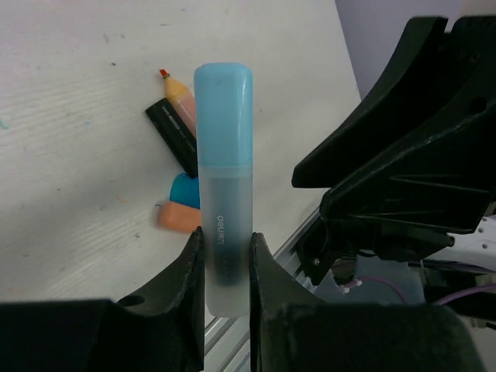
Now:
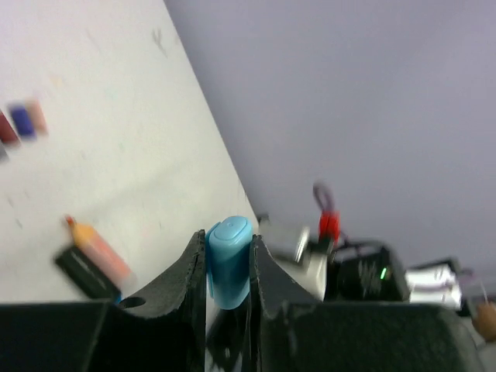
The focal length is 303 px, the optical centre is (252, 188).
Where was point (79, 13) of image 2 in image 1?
out of view
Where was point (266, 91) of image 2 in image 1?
out of view
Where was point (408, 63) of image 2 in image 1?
out of view
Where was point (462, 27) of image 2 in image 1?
out of view
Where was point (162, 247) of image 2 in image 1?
[257, 134]
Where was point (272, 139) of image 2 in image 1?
hidden
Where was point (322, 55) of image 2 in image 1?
out of view
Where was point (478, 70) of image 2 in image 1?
out of view
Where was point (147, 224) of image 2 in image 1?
hidden
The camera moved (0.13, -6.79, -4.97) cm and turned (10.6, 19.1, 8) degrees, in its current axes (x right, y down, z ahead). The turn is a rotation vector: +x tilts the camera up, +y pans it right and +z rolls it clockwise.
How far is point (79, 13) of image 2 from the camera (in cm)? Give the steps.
In image 1: out of view, so can't triangulate
Depth by eye: about 37.0 cm
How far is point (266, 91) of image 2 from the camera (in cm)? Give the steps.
In image 1: out of view, so can't triangulate
Depth by eye: about 65.7 cm
